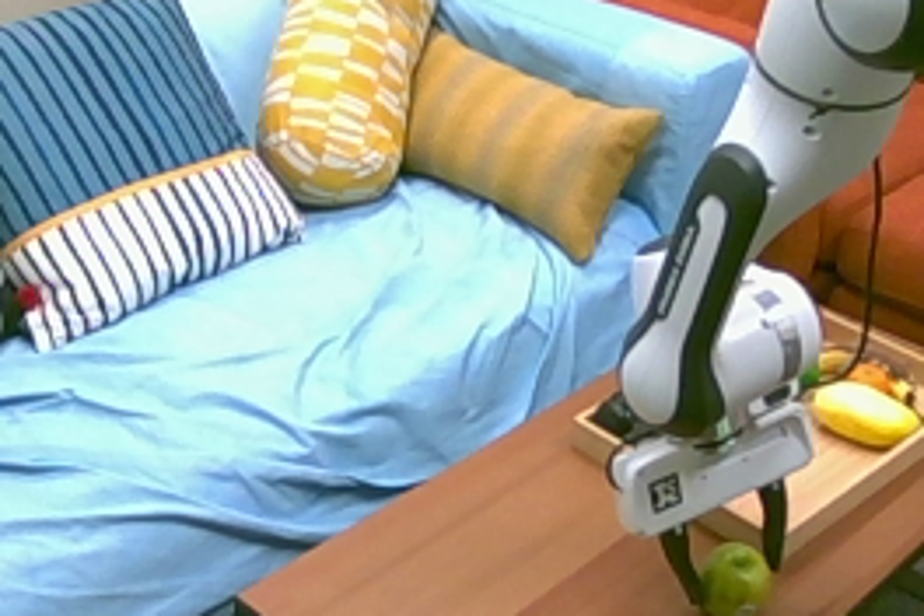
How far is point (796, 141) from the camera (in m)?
0.962
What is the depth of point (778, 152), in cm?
96.9
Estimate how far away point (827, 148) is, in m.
0.961
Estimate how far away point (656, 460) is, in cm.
123.6
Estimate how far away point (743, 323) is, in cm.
110.3
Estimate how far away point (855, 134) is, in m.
0.956
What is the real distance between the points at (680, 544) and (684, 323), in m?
0.290
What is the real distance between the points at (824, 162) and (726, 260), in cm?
9.6
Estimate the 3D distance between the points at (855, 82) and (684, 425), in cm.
29.6
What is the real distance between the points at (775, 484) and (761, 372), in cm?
22.8
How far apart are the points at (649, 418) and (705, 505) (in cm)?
18.9
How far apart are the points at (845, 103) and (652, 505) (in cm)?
42.8
